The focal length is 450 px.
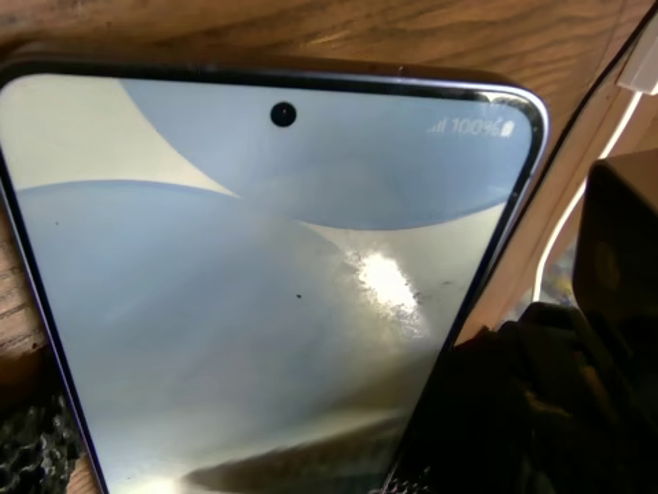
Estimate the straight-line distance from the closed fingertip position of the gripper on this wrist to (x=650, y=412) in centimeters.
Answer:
8.4

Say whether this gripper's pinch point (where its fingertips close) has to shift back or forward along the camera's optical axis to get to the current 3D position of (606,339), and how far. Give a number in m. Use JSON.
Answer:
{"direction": "forward", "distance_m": 0.029}

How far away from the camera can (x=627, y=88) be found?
35.3 cm

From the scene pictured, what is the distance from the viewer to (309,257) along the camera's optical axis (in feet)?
0.254

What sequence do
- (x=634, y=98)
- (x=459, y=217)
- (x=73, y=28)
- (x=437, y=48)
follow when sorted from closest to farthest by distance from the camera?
(x=73, y=28) < (x=459, y=217) < (x=437, y=48) < (x=634, y=98)

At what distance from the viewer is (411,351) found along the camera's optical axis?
10.0 cm

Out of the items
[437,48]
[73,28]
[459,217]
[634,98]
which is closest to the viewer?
[73,28]

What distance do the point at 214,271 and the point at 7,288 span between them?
0.033 m

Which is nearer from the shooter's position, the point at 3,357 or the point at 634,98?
the point at 3,357

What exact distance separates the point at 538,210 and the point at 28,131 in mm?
400

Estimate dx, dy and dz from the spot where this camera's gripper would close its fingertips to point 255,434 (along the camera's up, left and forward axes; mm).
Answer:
(-11, 8, 11)

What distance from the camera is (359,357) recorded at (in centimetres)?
9.7

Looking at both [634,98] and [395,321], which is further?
[634,98]

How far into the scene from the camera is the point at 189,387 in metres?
0.090

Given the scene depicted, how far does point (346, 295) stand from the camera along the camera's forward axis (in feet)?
0.279

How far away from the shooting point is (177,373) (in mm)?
87

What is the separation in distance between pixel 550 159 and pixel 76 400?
32.6cm

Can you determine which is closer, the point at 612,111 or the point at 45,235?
the point at 45,235

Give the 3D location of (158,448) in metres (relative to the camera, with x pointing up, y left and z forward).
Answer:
(-0.047, 0.040, 0.100)

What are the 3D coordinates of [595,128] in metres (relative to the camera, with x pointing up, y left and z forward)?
(0.097, -0.216, 0.382)

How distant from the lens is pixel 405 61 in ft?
0.397

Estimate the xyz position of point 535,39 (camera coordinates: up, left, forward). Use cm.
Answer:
(8.2, -8.1, 18.3)

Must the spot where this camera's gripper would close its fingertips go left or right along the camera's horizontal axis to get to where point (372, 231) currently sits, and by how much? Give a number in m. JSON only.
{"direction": "right", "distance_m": 0.017}

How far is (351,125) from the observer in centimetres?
6.5

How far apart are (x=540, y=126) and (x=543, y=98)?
7.37 inches

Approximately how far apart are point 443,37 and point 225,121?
0.093 metres

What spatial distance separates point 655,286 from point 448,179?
54 millimetres
